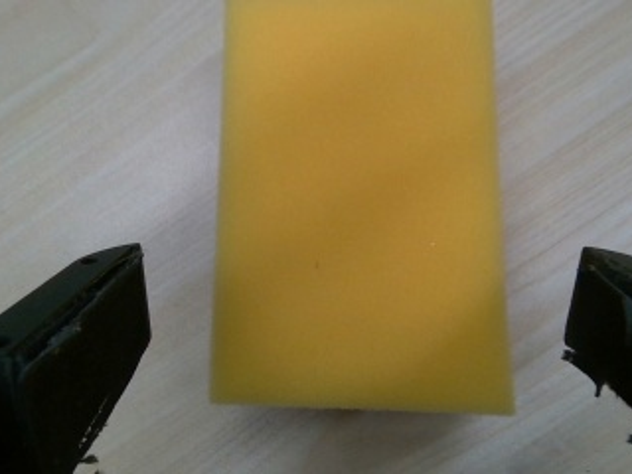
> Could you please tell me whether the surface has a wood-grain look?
Yes, it does.
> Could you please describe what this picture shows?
A yellow, sponge-like rectangular block lies on a pale wood-grain surface between the two black jaws of an open gripper.
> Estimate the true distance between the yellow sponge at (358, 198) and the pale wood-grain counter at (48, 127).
0.117 m or so.
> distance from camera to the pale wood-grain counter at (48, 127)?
I'd estimate 0.149 m.
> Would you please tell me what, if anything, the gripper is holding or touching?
Nothing, its jaws are open.
